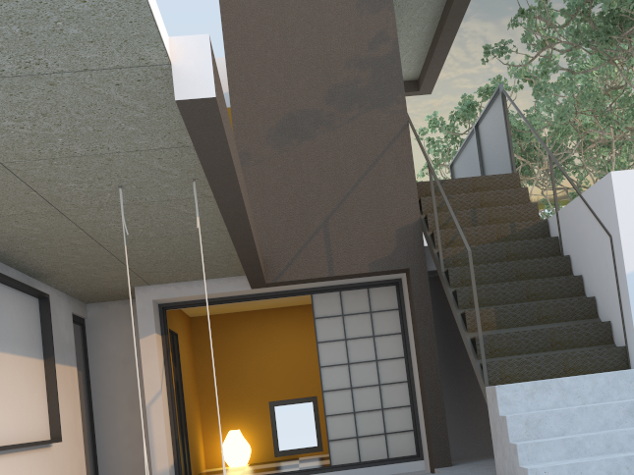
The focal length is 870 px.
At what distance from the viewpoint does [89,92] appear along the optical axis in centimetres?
370

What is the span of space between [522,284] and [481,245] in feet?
2.26

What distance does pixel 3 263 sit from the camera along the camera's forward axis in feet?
22.7

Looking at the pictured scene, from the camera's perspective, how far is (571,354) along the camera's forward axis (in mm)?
6457

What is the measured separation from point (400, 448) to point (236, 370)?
3.44 m

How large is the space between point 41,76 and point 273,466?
302 inches

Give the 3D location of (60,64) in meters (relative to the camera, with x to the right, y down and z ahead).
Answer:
(-0.95, -0.64, 3.40)

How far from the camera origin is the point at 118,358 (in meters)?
9.43

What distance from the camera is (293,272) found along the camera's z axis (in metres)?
8.51

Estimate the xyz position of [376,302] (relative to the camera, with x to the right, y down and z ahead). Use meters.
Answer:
(0.64, 0.70, 9.26)

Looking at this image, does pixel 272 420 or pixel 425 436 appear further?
pixel 272 420

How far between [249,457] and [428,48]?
5855mm

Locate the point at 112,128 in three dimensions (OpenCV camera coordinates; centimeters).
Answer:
(-94, -50, 415)

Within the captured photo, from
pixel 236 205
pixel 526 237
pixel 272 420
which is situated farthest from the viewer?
pixel 272 420

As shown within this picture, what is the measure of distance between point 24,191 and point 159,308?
4.18 meters

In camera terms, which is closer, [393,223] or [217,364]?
[393,223]

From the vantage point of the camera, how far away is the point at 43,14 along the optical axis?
9.86ft

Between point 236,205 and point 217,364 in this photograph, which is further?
point 217,364

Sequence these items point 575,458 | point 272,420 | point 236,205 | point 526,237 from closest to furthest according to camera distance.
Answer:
point 236,205 < point 575,458 < point 526,237 < point 272,420

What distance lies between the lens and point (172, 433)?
8844mm

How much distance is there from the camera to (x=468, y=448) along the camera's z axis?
8.62 m

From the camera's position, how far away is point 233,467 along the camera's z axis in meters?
11.1

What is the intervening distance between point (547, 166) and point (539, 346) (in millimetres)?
9549
